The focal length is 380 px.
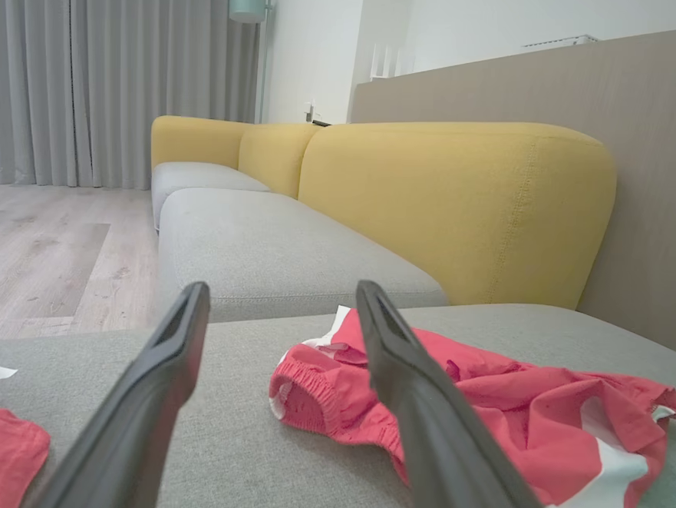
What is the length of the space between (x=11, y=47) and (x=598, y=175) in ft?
12.171

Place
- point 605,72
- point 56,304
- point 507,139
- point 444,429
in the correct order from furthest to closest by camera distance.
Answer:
point 56,304, point 605,72, point 507,139, point 444,429

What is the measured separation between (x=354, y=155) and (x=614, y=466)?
1148 millimetres

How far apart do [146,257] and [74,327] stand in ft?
2.188

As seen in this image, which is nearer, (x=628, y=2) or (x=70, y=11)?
(x=628, y=2)

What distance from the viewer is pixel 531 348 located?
1.581ft

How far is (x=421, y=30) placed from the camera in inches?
73.14

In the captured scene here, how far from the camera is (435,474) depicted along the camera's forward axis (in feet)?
0.220

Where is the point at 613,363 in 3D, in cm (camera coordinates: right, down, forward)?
(32.4, 13.0, 48.3)

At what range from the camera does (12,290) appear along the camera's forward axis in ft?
3.674

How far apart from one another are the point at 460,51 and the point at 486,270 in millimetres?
1220

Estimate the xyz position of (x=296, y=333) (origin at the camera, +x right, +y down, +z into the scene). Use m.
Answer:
(-0.048, 0.090, 0.424)

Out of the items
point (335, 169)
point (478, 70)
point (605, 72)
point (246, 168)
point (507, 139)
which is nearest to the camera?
point (507, 139)

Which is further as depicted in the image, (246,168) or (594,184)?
(246,168)

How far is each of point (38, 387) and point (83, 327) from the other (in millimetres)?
892

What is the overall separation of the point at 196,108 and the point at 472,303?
3189mm

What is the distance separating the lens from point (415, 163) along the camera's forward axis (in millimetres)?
1022

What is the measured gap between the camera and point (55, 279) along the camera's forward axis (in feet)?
4.110

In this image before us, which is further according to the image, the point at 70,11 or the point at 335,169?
the point at 70,11

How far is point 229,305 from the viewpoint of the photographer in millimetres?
599

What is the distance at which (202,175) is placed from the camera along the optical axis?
192.8 centimetres

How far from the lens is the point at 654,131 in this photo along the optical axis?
0.851 m

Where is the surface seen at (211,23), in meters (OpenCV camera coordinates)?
(-1.086, -1.996, 3.125)
